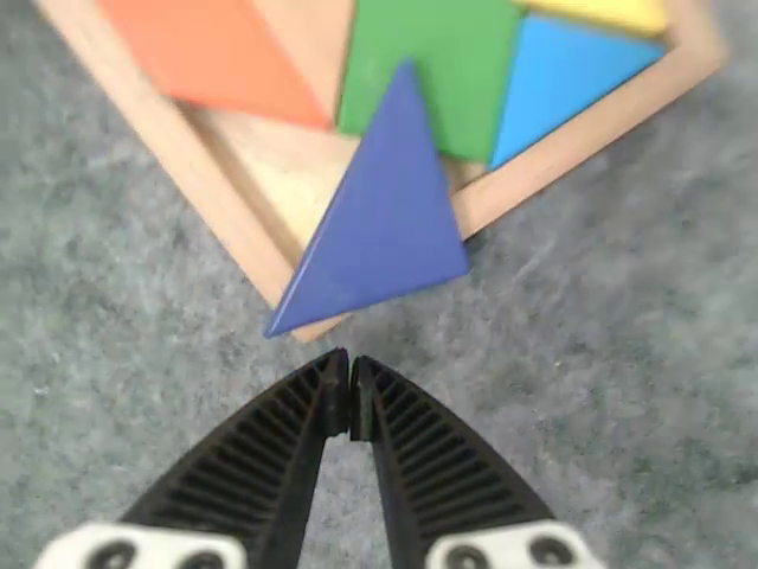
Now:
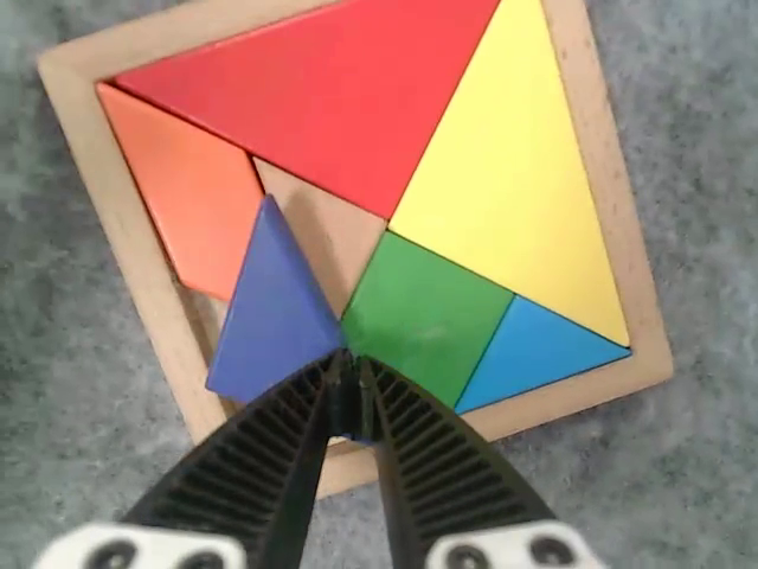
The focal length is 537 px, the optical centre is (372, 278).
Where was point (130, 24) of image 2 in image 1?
out of view
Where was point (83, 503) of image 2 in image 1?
[30, 233]
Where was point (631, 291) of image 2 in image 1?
out of view
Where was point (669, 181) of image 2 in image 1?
out of view
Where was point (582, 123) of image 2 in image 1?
out of view
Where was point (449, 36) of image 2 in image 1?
out of view
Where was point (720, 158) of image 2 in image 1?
out of view
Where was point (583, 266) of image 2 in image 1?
out of view
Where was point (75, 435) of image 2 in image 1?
[19, 151]
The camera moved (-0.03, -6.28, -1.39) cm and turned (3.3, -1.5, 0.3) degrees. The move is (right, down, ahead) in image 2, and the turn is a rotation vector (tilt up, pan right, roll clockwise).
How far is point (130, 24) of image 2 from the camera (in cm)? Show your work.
Match in image 1: out of view, so can't triangulate
Depth ~ 12.5 cm
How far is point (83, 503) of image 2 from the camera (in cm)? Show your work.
Match in image 1: (30, 233)
Lens distortion: small
Corrected for the turn = (30, 233) rotated by (-3.3, 1.5, -0.3) degrees = (50, 266)
Disparity in y = 266 - 503 = -237 px
Pixels from centre = 266 - 278 = -12 px
Depth = (focal length * move down - pixels from centre * move ahead) / disparity = (537 * (-6.28) - (-12) * (-1.39)) / (-237) = (-3372.36 - 16.68) / (-237) = -3389.04 / (-237) = 14.3 cm
